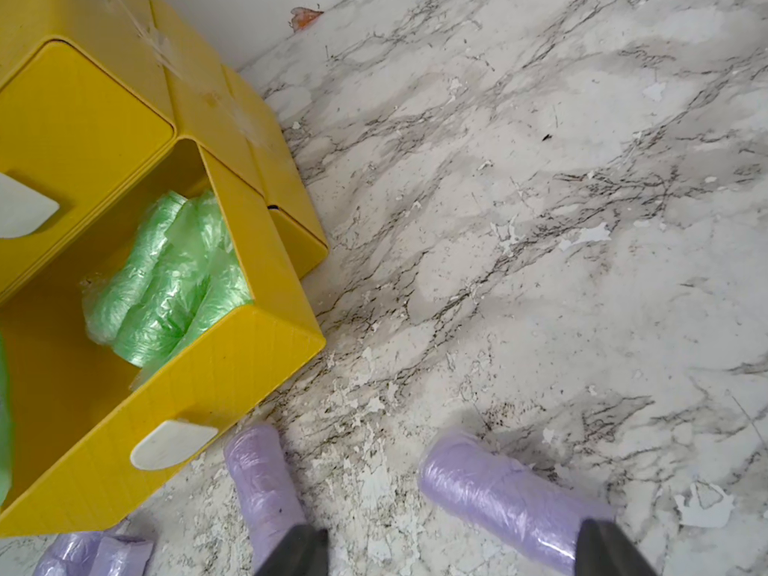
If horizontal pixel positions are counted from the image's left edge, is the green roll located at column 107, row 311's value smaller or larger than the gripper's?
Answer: Smaller
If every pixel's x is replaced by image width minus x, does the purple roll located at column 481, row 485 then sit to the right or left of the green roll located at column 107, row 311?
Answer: Left
